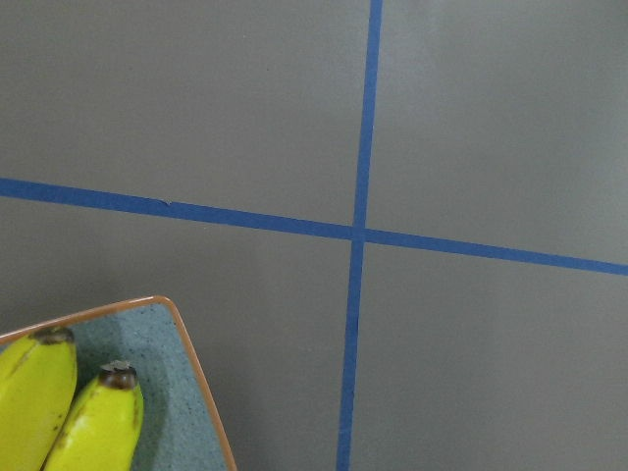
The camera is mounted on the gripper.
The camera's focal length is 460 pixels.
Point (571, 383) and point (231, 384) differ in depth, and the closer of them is point (231, 384).
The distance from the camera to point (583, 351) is 16.3 inches.
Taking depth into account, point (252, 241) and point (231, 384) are 3.6 inches apart.
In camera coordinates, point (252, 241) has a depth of 11.8 inches.
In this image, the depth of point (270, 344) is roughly 11.9 inches.
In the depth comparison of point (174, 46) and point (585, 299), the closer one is point (174, 46).
